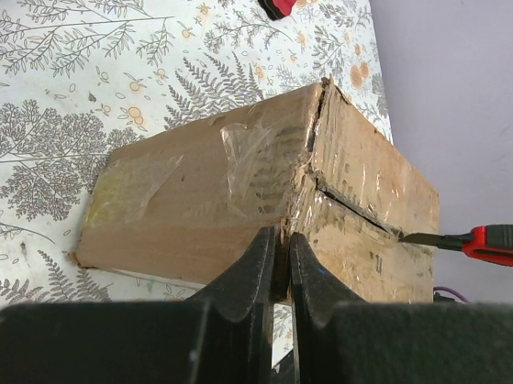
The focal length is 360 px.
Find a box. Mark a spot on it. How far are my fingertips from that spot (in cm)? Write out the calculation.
Where the fingertips would meet: pixel (283, 239), depth ≈ 14.9 cm
Box: pixel (295, 160), depth ≈ 15.3 cm
Forward = object depth − fingertip depth = 15.3 − 14.9 = 0.4 cm
Right of the fingertips ≈ 0.5 cm
Down from the fingertips ≈ -3.3 cm
Distance = √(forward² + right² + down²) = √(0.4² + 0.5² + (-3.3)²) = 3.4 cm
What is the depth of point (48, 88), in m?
0.271
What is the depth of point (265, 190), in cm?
15.7
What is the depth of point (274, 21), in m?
0.478
